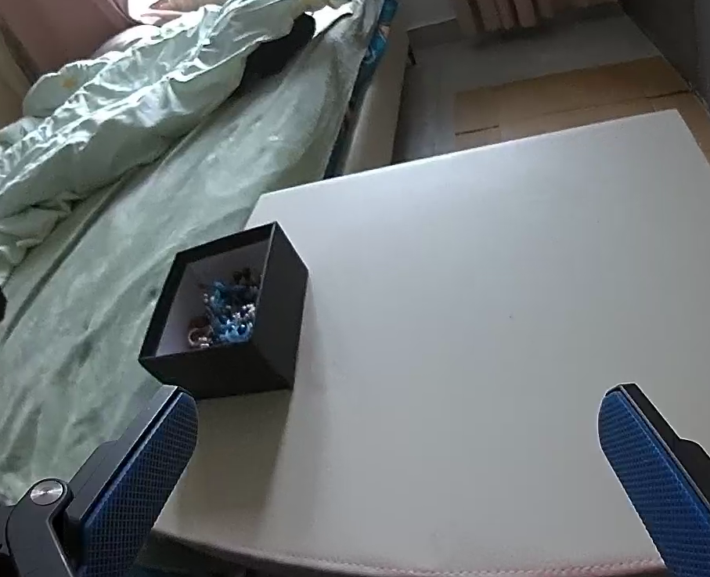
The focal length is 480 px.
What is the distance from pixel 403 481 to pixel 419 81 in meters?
1.516

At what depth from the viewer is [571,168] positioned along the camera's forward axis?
1.152ft

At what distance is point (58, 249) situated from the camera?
0.724 metres

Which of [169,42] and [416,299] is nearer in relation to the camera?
[416,299]

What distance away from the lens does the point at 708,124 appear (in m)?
0.857

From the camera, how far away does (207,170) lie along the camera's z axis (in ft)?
2.092

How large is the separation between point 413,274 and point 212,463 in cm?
19.9

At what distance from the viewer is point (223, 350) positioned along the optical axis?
0.300 m

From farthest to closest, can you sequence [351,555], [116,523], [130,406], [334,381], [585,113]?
[585,113] > [130,406] > [334,381] > [351,555] > [116,523]

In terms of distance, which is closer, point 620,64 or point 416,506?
point 416,506

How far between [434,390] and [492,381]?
1.41 inches

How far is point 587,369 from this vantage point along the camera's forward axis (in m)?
0.247

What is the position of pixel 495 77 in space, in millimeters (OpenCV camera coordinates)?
(430, -649, 1347)

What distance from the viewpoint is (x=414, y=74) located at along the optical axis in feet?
5.118

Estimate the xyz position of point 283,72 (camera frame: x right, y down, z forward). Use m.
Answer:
(-0.135, -0.386, 0.804)

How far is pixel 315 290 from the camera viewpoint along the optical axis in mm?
386

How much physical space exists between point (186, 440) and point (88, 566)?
0.150 feet

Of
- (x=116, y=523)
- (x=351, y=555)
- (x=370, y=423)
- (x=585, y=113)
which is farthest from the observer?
(x=585, y=113)

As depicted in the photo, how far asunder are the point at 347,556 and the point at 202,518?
0.353ft

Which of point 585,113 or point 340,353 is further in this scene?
point 585,113

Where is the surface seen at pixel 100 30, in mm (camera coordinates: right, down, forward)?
(-1121, -1068, 1643)

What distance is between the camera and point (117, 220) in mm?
662

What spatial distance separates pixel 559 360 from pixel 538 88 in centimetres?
120.7
